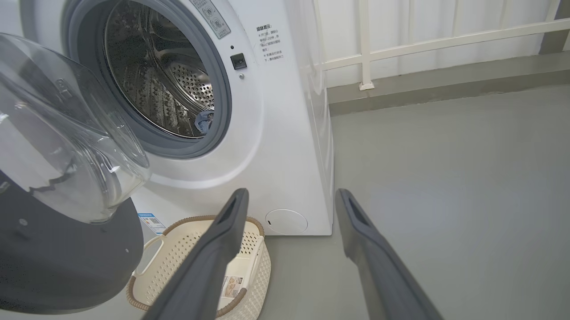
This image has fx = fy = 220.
Query: I need the actual distance from the white railing at (423, 44) to point (459, 213), not the on-screen one. Tell me briefly.
Result: About 0.688 m, straight-line.
Query: Is point (380, 78) nearer than 0.6 m to the camera or not? True or false?
Result: false
Query: Looking at this photo, is the white railing at (423, 44) farther from the camera than point (478, 121)? True or false?
Result: true
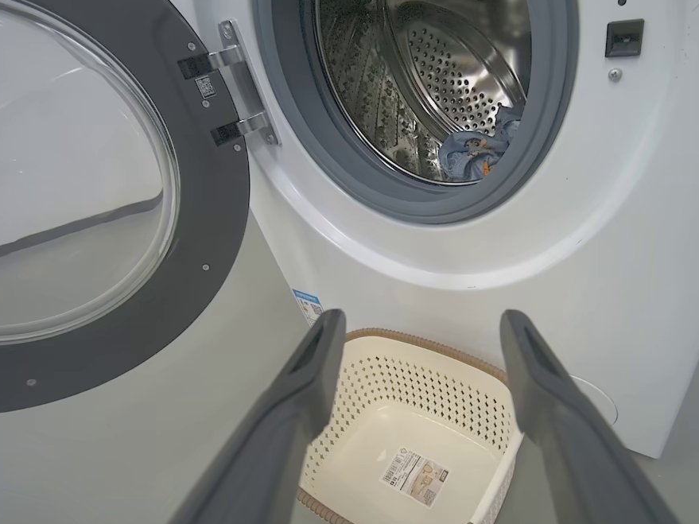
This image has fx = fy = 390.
Query: I need the actual distance from point (647, 432) to the basket at (451, 354), not the on-screen one. Tell me briefly.
Result: About 0.220 m, straight-line.
Query: Is point (601, 386) nearer than 0.7 m to the camera or not? True or false?
Result: true
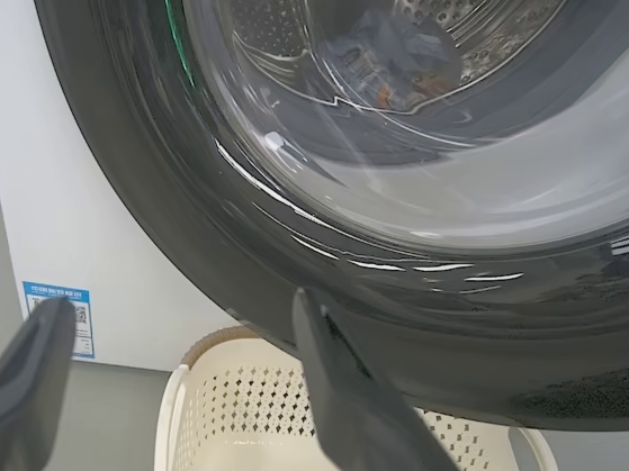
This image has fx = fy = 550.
Query: I need the actual distance from point (253, 347) to point (21, 175), not the on-screen one. Tell me briefly.
Result: About 0.247 m, straight-line.
Query: Is point (203, 332) nearer than 0.2 m to the camera or not? True or false?
Result: false
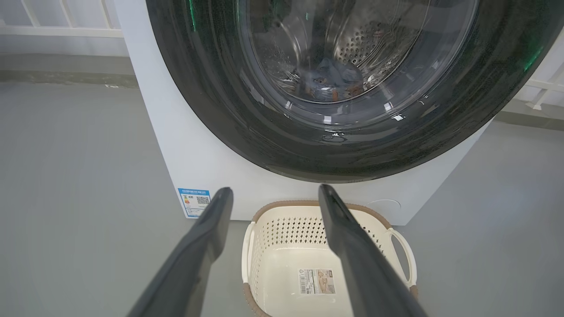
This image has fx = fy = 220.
Query: I need the actual distance from point (57, 87) to point (140, 211), not the on-screen one. Tell me briefly.
Result: About 0.763 m, straight-line.
Query: Is point (446, 300) nearer than 0.7 m to the camera or not? True or false?
Result: true
